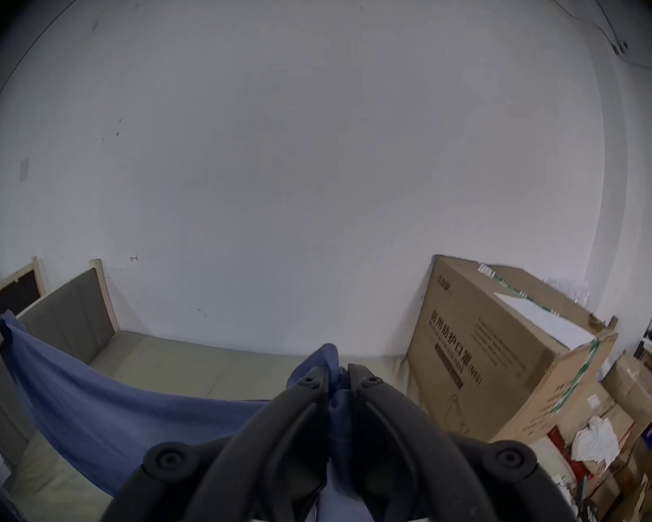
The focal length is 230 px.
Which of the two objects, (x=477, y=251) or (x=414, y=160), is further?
(x=477, y=251)

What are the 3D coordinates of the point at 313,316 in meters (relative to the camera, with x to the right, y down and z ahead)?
(-0.049, 0.218, 0.888)

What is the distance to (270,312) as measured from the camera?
34.41 inches

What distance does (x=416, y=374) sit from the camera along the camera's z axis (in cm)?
83.5

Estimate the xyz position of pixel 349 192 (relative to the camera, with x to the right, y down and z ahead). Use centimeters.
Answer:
(7.5, -22.9, 74.0)

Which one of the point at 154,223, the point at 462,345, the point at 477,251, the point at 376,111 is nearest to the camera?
the point at 462,345

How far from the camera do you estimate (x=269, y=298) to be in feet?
2.81

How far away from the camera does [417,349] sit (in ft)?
2.89

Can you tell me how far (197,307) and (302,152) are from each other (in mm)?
733

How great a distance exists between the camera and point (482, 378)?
463 millimetres

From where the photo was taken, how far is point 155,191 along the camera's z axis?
700mm

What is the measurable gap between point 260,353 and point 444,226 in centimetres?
90.9

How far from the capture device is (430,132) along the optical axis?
2.199ft

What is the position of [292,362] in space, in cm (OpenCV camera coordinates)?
(-14.2, 41.7, 88.3)

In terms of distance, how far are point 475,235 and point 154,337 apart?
151.0 cm

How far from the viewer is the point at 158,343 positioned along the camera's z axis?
84.0 cm

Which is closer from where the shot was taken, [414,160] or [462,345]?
[462,345]

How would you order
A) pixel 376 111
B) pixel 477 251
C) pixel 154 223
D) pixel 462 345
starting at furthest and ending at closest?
pixel 477 251
pixel 154 223
pixel 376 111
pixel 462 345

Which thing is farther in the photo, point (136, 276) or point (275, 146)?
point (136, 276)

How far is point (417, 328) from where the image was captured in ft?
2.99

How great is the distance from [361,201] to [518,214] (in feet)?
2.35

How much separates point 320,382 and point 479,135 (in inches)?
38.45

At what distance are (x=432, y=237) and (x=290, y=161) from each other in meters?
0.57
